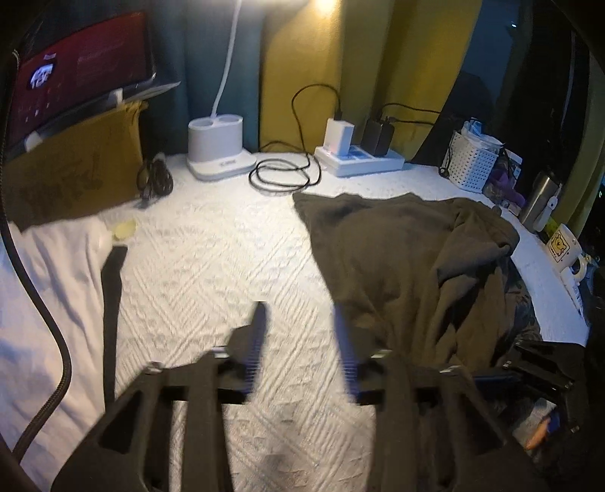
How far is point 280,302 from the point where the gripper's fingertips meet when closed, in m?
0.067

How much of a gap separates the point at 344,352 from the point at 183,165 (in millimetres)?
371

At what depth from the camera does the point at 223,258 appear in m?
0.217

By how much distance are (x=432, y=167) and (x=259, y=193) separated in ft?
1.465

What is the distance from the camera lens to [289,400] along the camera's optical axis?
0.453 feet

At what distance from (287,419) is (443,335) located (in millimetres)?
145

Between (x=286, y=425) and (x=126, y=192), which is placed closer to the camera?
(x=286, y=425)

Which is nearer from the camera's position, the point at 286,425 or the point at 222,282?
the point at 286,425

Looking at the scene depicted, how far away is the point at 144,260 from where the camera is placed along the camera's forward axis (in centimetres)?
19.5

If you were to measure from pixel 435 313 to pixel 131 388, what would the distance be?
0.726 feet

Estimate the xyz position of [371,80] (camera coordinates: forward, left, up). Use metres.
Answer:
(0.321, -0.126, 0.303)

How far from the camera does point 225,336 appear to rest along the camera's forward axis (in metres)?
0.164

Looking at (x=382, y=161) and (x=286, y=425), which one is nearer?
(x=286, y=425)

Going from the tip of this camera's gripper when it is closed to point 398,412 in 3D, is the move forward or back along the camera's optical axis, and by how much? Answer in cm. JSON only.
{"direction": "back", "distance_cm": 8.2}

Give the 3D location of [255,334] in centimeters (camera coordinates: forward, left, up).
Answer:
(9.1, 1.9, -3.5)

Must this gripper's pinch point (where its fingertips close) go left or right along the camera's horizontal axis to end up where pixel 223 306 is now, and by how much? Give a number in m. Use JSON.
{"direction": "left", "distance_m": 0.064}

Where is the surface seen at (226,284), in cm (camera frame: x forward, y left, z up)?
(19.8, 6.6, -3.0)

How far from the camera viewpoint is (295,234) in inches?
10.06

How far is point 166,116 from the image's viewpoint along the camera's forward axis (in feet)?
0.925

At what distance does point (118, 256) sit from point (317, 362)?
220 mm

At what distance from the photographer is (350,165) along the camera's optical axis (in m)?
0.364

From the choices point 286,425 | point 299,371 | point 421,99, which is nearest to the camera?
point 286,425

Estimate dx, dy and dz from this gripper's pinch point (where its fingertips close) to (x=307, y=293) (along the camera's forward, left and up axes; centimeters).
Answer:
(7.4, -0.6, -0.4)

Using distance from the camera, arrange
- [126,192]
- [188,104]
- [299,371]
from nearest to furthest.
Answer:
[299,371] < [126,192] < [188,104]

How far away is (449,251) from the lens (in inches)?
9.12

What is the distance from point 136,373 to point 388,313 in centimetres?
21.3

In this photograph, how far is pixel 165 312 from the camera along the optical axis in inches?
6.54
